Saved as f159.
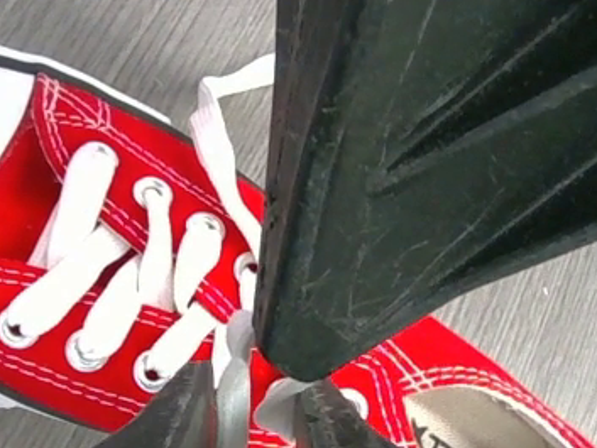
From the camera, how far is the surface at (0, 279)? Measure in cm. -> It's 16.2 centimeters away.
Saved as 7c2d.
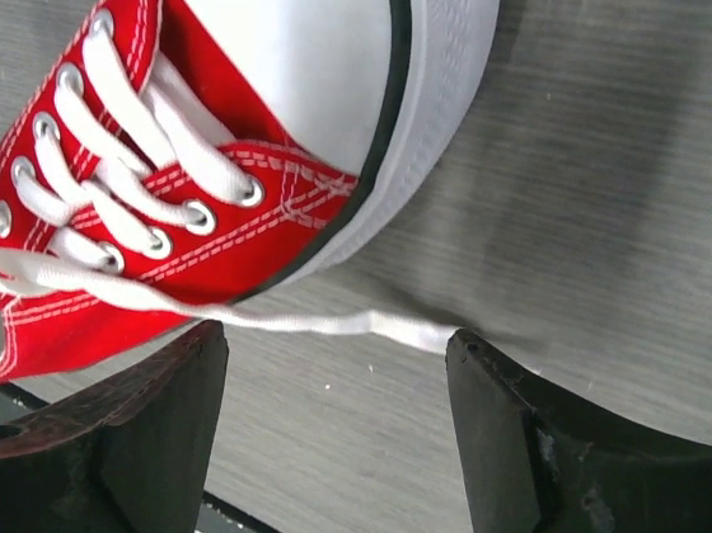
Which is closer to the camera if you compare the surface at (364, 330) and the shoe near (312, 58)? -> Looks like the shoe near (312, 58).
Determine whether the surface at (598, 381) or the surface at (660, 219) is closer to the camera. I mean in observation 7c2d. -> The surface at (660, 219) is the nearer one.
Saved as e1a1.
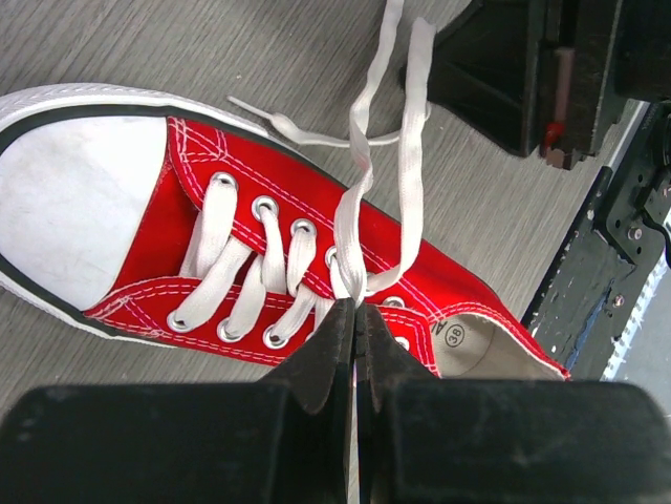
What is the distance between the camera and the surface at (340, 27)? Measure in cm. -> I'd estimate 21.0 centimeters.
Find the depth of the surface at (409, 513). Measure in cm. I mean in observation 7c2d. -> Estimated at 22.1 centimeters.
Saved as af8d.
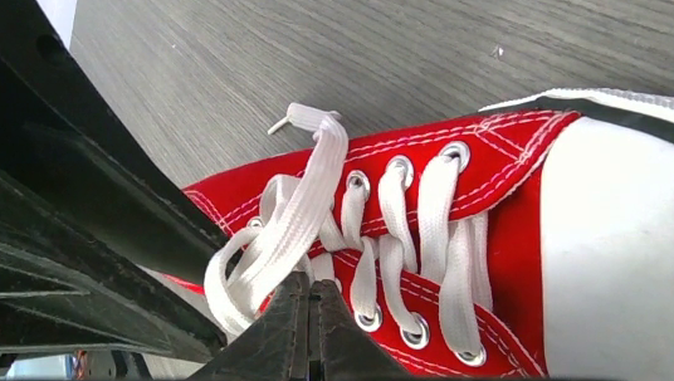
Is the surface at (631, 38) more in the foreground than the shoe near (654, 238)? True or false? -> False
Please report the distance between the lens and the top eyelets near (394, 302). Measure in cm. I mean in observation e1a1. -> Maybe 17.4 centimeters.
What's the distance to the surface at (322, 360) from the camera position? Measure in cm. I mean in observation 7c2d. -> The depth is 20.4 centimeters.
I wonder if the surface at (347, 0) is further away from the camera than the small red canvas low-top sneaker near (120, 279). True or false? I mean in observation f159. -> False
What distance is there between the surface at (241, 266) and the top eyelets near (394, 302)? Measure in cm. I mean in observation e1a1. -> It comes to 5.9 centimeters.
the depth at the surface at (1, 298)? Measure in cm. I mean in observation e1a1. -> Close to 16.8 centimeters.
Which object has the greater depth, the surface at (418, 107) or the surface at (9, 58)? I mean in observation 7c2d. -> Probably the surface at (9, 58).
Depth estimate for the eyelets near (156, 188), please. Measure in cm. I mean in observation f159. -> Roughly 18.5 centimeters from the viewpoint.
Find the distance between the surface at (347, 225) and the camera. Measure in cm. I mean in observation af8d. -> Looks like 15.6 centimeters.
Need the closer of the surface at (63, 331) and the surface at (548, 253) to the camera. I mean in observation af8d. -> The surface at (548, 253), by the look of it.
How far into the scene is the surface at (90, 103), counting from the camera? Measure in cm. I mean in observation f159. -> Roughly 19.1 centimeters from the viewpoint.
